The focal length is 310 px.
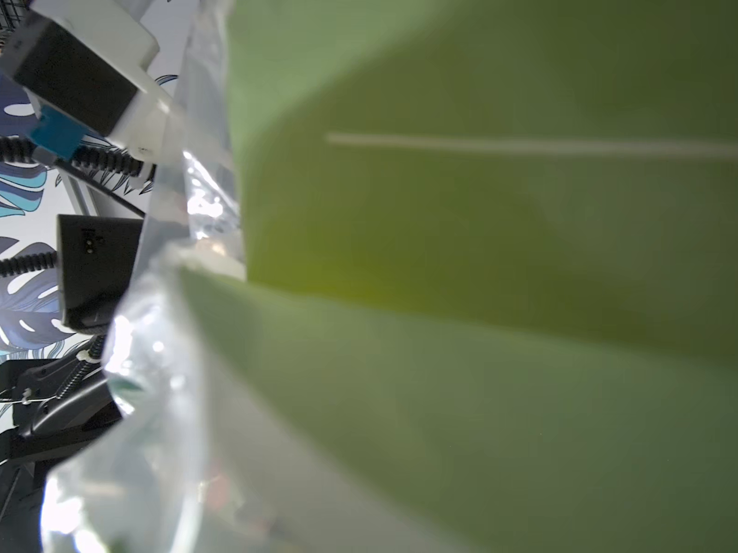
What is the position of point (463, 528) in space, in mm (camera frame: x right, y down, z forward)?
(29, 72, 96)

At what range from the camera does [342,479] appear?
0.326 feet

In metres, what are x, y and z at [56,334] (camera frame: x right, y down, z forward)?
(-0.623, 0.108, 0.614)

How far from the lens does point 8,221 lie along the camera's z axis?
1.744ft

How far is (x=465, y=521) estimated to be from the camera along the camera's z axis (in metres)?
0.096

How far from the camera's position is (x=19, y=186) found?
523 millimetres

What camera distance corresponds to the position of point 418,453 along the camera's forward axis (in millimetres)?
106

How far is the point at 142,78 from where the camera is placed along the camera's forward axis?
124 mm

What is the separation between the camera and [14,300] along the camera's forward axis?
569mm

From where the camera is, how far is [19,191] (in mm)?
525

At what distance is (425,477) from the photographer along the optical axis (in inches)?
4.01
